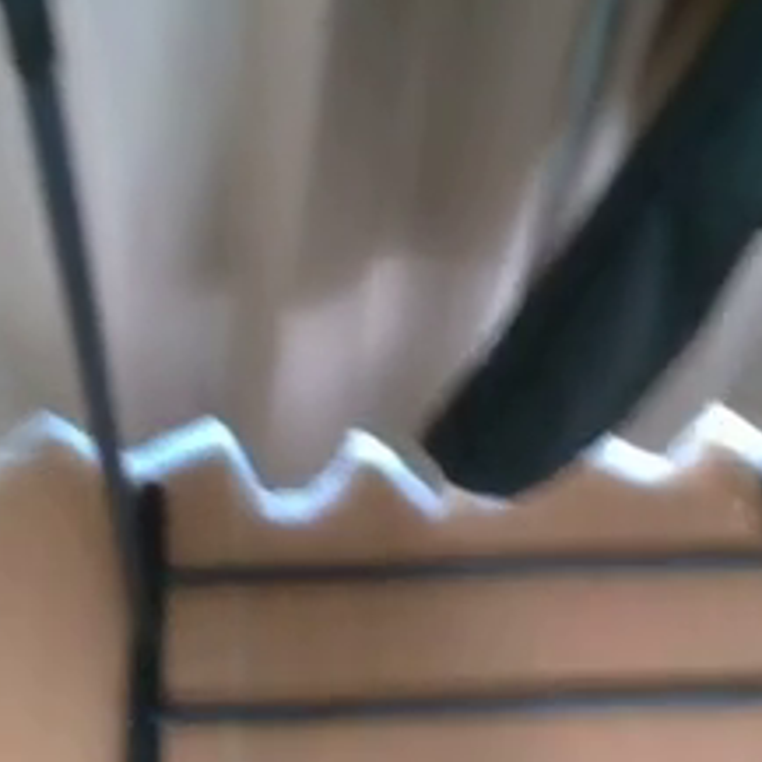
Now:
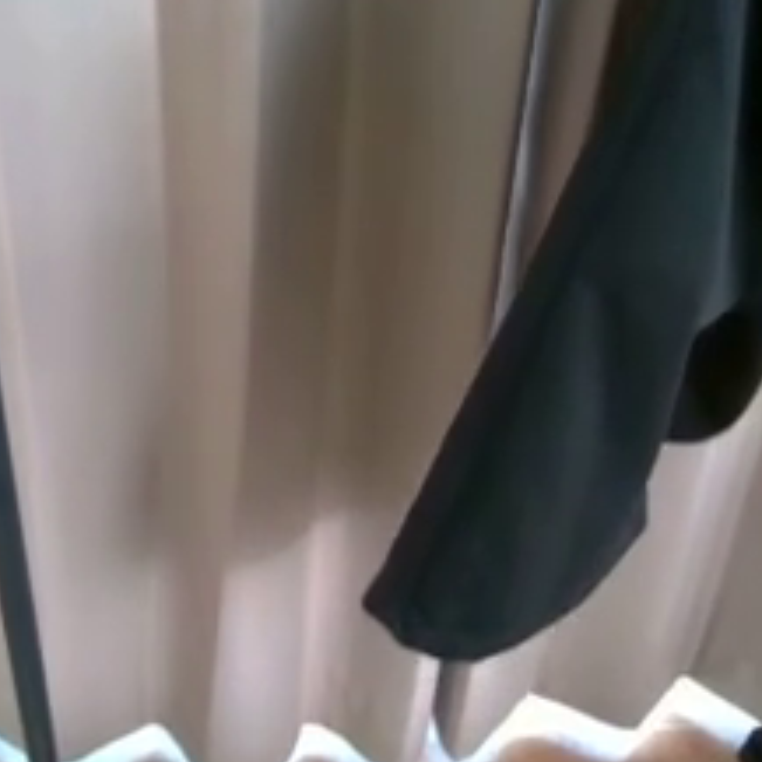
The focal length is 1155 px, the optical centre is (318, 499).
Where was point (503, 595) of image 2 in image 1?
[547, 445]
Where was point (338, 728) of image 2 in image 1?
[387, 438]
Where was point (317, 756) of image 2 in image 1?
[366, 461]
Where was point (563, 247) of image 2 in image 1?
[640, 175]
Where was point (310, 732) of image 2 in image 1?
[360, 438]
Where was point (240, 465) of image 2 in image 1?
[307, 216]
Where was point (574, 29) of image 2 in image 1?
out of view
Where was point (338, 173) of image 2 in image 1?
out of view
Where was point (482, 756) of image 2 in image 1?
hidden
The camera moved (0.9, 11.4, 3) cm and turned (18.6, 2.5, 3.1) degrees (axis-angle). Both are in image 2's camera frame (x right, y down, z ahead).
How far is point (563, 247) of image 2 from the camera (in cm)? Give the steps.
In image 1: (640, 175)
Lens distortion: small
With the camera's turn undone = (640, 175) rotated by (-18.6, -2.5, -3.1) degrees = (568, 545)
Parallax in y = 545 - 247 = 298 px
Pixels from centre = 545 - 499 = 46 px
Depth = (focal length * move down - pixels from centre * move ahead) / parallax = (1155 * 11.4 - 46 * 3) / 298 = (13167 - 138) / 298 = 13029 / 298 = 43.7 cm
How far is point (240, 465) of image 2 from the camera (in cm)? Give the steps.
In image 1: (307, 216)
Lens distortion: small
With the camera's turn undone = (307, 216) rotated by (-18.6, -2.5, -3.1) degrees = (252, 599)
Parallax in y = 599 - 465 = 134 px
Pixels from centre = 599 - 499 = 100 px
Depth = (focal length * move down - pixels from centre * move ahead) / parallax = (1155 * 11.4 - 100 * 3) / 134 = (13167 - 300) / 134 = 12867 / 134 = 96.0 cm
